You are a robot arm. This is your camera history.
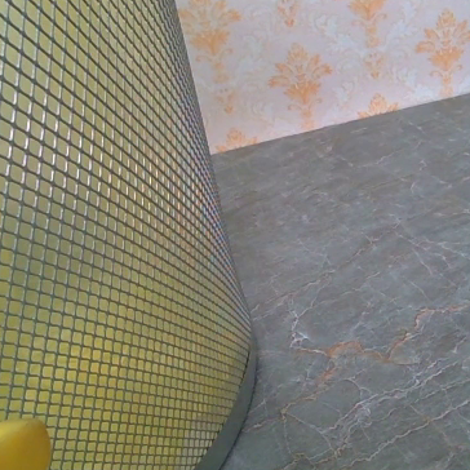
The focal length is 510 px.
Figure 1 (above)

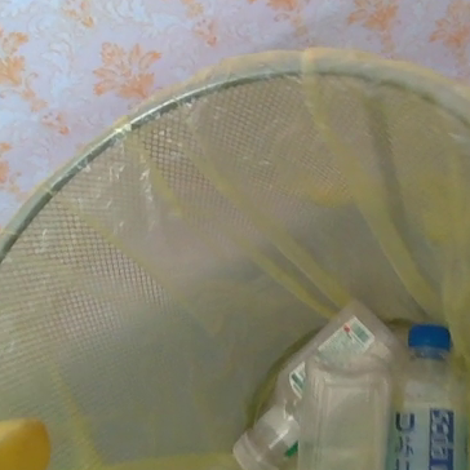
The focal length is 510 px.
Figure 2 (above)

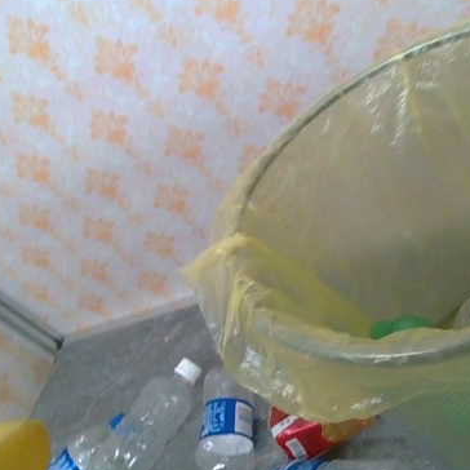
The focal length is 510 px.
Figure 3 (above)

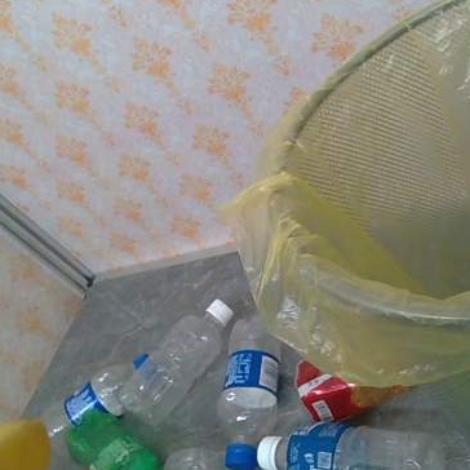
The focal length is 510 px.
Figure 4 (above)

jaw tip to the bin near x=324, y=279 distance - 0.124 m
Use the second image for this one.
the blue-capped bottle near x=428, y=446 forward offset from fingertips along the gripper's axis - 0.186 m
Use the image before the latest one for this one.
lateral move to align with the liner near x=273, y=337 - left by 0.015 m
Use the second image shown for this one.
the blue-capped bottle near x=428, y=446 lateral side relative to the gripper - right
